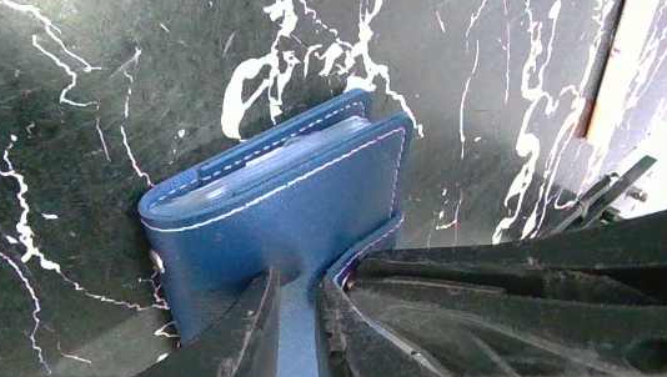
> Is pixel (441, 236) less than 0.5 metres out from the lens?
Yes.
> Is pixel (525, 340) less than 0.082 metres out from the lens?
No.
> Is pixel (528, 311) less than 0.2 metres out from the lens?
Yes.
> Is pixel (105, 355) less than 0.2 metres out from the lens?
Yes.
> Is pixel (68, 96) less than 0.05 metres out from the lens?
No.
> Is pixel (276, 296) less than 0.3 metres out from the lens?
Yes.
